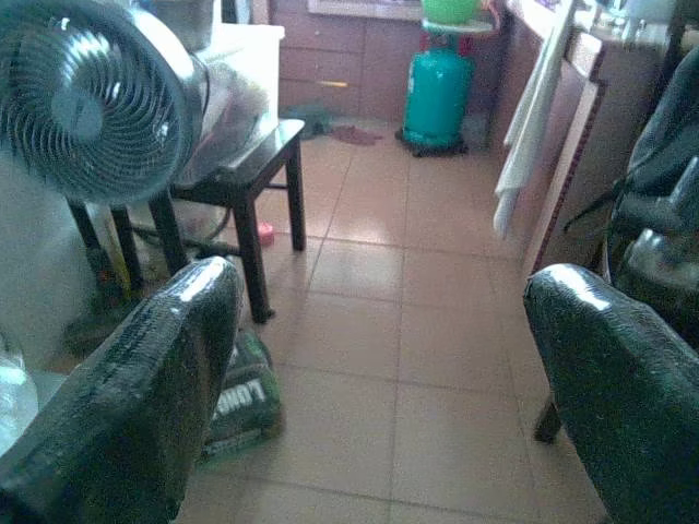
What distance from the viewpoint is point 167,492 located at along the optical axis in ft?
0.23

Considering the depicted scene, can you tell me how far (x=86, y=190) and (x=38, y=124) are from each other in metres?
0.09

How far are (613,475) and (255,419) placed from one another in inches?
32.11

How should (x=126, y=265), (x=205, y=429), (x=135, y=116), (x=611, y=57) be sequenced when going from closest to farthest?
1. (x=205, y=429)
2. (x=135, y=116)
3. (x=611, y=57)
4. (x=126, y=265)

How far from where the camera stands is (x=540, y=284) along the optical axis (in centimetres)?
9.1

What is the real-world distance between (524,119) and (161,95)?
0.96 meters

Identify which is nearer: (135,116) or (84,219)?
(135,116)

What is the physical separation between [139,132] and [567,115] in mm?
957

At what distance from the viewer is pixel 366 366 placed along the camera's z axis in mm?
1010

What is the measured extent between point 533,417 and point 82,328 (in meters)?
1.01

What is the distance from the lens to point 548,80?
42.16 inches

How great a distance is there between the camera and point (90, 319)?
1.01 m

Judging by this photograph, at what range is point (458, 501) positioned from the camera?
79.8 cm

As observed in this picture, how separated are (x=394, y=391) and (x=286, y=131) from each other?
2.187 feet

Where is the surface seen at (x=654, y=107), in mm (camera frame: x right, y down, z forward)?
(615, -299, 886)

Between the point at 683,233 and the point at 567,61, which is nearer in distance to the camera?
the point at 683,233

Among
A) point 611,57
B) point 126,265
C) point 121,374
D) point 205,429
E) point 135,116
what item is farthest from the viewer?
point 126,265

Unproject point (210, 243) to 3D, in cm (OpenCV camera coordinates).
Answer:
(-32.2, -2.7, 101.6)

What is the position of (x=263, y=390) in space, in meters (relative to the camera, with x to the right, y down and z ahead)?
(-0.159, 0.249, 0.813)

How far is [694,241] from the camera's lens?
0.67 meters

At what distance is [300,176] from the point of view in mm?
1217

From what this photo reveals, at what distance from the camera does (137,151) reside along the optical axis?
1.768 ft

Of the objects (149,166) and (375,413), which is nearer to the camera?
(149,166)
